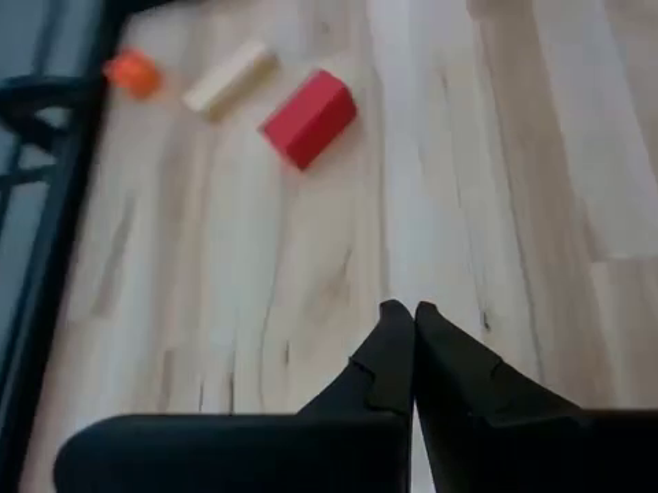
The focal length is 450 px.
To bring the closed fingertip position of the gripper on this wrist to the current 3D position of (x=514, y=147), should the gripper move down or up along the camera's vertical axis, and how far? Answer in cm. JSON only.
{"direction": "up", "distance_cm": 8.2}

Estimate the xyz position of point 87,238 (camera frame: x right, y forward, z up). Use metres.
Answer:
(-0.187, 0.360, 0.006)

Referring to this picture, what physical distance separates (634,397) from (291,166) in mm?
248

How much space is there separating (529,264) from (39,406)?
1.096 feet

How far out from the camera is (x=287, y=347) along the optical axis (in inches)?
10.71

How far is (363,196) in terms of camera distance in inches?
11.49

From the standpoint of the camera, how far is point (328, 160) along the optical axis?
1.023 ft

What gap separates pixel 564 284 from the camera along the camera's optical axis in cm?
23.0

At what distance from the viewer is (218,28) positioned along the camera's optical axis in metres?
0.403

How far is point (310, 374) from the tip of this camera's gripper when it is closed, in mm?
165

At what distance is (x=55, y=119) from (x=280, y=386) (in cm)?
31.8

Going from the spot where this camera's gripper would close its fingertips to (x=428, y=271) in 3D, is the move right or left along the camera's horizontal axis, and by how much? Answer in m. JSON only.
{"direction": "right", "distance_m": 0.039}

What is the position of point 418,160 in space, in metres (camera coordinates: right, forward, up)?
(0.059, 0.288, 0.056)

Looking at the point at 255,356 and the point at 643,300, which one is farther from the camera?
the point at 255,356

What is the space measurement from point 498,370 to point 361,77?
0.299 m

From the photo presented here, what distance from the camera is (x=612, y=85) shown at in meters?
0.261

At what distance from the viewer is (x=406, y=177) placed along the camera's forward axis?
0.286 meters

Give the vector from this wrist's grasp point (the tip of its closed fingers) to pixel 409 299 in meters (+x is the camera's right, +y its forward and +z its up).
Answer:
(0.028, 0.149, -0.011)

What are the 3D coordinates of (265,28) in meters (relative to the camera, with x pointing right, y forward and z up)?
(-0.053, 0.383, 0.186)

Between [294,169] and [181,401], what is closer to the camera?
[181,401]

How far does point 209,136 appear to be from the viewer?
0.358 m

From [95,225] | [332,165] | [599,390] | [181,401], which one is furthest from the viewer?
[95,225]

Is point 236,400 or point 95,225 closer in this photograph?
point 236,400

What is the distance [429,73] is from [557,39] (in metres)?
0.087

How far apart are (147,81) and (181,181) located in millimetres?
108

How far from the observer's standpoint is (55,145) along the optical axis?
0.389 m

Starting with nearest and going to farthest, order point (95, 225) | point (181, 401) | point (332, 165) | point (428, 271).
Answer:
point (428, 271), point (181, 401), point (332, 165), point (95, 225)
